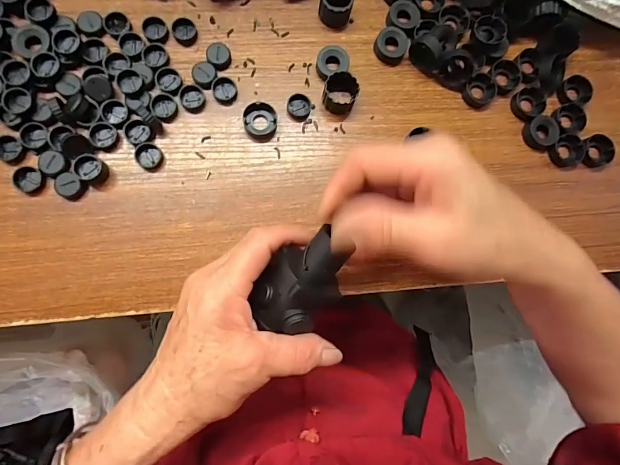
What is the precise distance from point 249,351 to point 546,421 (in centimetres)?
43.9

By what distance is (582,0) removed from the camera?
1.088ft

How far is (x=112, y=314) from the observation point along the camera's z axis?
295 mm

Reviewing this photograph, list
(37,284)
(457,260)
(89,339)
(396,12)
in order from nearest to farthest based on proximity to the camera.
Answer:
(457,260) → (37,284) → (396,12) → (89,339)

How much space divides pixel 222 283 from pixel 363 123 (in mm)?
209

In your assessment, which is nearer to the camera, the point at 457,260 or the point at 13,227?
the point at 457,260

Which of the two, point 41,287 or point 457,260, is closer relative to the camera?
point 457,260

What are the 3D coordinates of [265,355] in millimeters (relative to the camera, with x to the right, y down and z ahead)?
(-25, 69, 202)

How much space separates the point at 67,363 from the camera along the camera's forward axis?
1.729 ft

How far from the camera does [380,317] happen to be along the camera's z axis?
46.8 cm

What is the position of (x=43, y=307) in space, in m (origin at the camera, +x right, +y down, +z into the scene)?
(-0.211, 0.059, 0.284)

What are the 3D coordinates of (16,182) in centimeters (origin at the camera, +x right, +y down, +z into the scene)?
(-23.7, -4.0, 29.0)

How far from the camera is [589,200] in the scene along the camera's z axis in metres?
0.348

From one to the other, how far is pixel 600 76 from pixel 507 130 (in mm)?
122

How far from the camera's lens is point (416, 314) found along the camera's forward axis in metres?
0.890

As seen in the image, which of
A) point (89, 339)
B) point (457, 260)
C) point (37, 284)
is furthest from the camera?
point (89, 339)

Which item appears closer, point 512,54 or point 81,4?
point 81,4

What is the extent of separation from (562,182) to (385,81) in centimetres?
19.8

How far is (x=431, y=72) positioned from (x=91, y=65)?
0.308 metres

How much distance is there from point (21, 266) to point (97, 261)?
0.057 m

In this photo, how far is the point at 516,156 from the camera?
34.6cm

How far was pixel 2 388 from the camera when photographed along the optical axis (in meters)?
0.509

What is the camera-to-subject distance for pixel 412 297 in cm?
90.3
